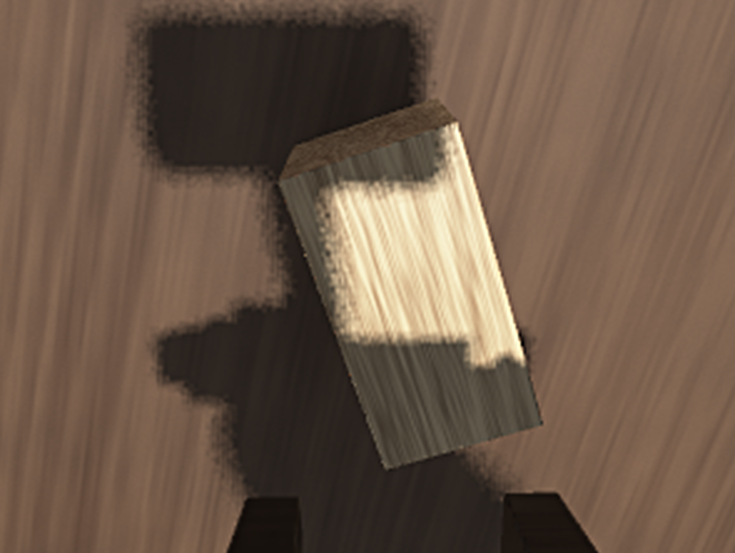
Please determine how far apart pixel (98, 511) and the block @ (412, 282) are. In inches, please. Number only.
6.4
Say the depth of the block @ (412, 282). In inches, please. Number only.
8.0
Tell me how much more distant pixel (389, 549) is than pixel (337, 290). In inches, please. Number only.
3.5
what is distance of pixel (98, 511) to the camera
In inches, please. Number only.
11.2
